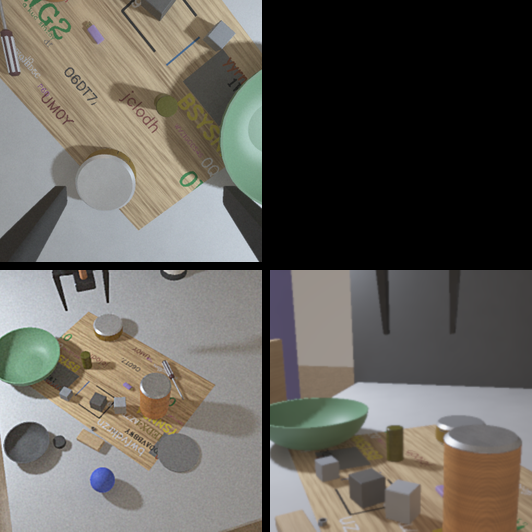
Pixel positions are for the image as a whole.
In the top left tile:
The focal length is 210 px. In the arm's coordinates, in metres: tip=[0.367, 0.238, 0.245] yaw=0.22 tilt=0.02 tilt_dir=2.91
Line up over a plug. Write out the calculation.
Plug: pixel (94, 32)
Spot straight below the gripper: (144, 128)
Gap right in the image ≈ -0.066 m
Gap up in the image ≈ 0.134 m
Image right, in the arm's axes = (cos(yaw), sin(yaw)) = (cos(0.22), sin(0.22)) = (0.976, 0.218)
Image up, in the arm's axes = (-sin(yaw), cos(yaw)) = (-0.218, 0.976)
Move = gap right × image right + gap up × image up = -0.066 × (0.976, 0.218) + 0.134 × (-0.218, 0.976) = (-0.094, 0.116) m
Goal = tip + move = (0.367, 0.238) + (-0.094, 0.116) = (0.273, 0.354) m
Length of the move = √((-0.094)² + 0.116²) = 0.149 m
Lined up before moving (within 0.02 m)? 0.149 ≥ 0.02, so no
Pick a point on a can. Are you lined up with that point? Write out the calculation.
Can: pixel (106, 179)
Spot straight below the gripper: (144, 128)
Gap right in the image ≈ -0.053 m
Gap up in the image ≈ -0.066 m
Image right, in the arm's axes = (cos(yaw), sin(yaw)) = (cos(0.22), sin(0.22)) = (0.976, 0.218)
Image up, in the arm's axes = (-sin(yaw), cos(yaw)) = (-0.218, 0.976)
Move = gap right × image right + gap up × image up = -0.053 × (0.976, 0.218) + (-0.066) × (-0.218, 0.976) = (-0.037, -0.076) m
Goal = tip + move = (0.367, 0.238) + (-0.037, -0.076) = (0.330, 0.162) m
Length of the move = √((-0.037)² + (-0.076)²) = 0.085 m
Lined up (within 0.02 m)? 0.085 ≥ 0.02, so no
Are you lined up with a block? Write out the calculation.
Block: pixel (219, 36)
Spot straight below the gripper: (144, 128)
Gap right in the image ≈ 0.095 m
Gap up in the image ≈ 0.122 m
Image right, in the arm's axes = (cos(yaw), sin(yaw)) = (cos(0.22), sin(0.22)) = (0.976, 0.218)
Image up, in the arm's axes = (-sin(yaw), cos(yaw)) = (-0.218, 0.976)
Move = gap right × image right + gap up × image up = 0.095 × (0.976, 0.218) + 0.122 × (-0.218, 0.976) = (0.066, 0.140) m
Goal = tip + move = (0.367, 0.238) + (0.066, 0.140) = (0.433, 0.378) m
Length of the move = √(0.066² + 0.140²) = 0.155 m
Lined up (within 0.02 m)? 0.155 ≥ 0.02, so no
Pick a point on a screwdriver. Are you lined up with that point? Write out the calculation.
Screwdriver: pixel (7, 39)
Spot straight below the gripper: (144, 128)
Gap right in the image ≈ -0.185 m
Gap up in the image ≈ 0.126 m
Image right, in the arm's axes = (cos(yaw), sin(yaw)) = (cos(0.22), sin(0.22)) = (0.976, 0.218)
Image up, in the arm's axes = (-sin(yaw), cos(yaw)) = (-0.218, 0.976)
Move = gap right × image right + gap up × image up = -0.185 × (0.976, 0.218) + 0.126 × (-0.218, 0.976) = (-0.208, 0.083) m
Goal = tip + move = (0.367, 0.238) + (-0.208, 0.083) = (0.159, 0.321) m
Length of the move = √((-0.208)² + 0.083²) = 0.224 m
Lined up (within 0.02 m)? 0.224 ≥ 0.02, so no
